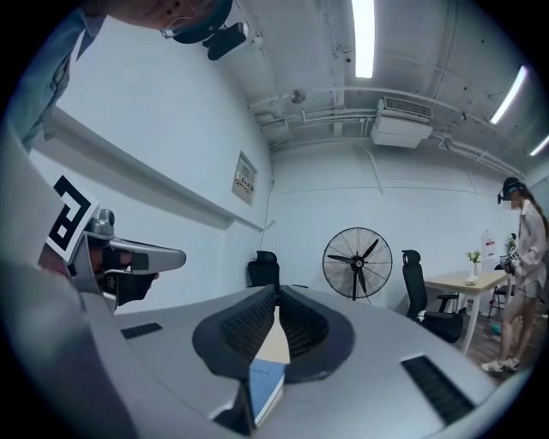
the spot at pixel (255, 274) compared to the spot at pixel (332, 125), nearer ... the spot at pixel (255, 274)
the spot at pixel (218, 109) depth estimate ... 3.2 ft
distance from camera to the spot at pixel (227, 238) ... 4.4 ft
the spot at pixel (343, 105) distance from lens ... 4.9 ft
